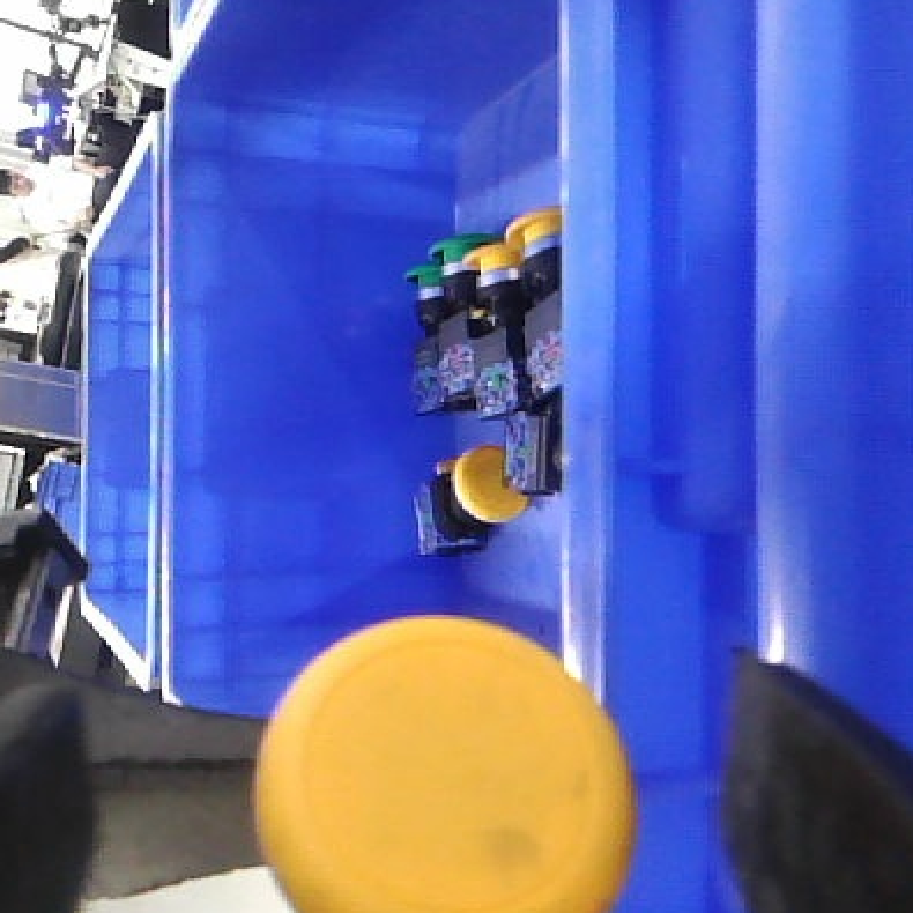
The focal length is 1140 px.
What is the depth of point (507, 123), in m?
0.56
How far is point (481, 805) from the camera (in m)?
0.11
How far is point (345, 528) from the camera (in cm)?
59.0
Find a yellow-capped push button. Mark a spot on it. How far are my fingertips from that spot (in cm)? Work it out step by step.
Where the fingertips would meet: pixel (410, 759), depth ≈ 11.7 cm
Yellow-capped push button: pixel (447, 796), depth ≈ 10.9 cm
Forward = object depth − fingertip depth = 10.9 − 11.7 = -0.8 cm
Right of the fingertips ≈ 0.3 cm
Down from the fingertips ≈ 0.1 cm
Total distance = √(forward² + right² + down²) = √((-0.8)² + 0.3² + 0.1²) = 0.9 cm
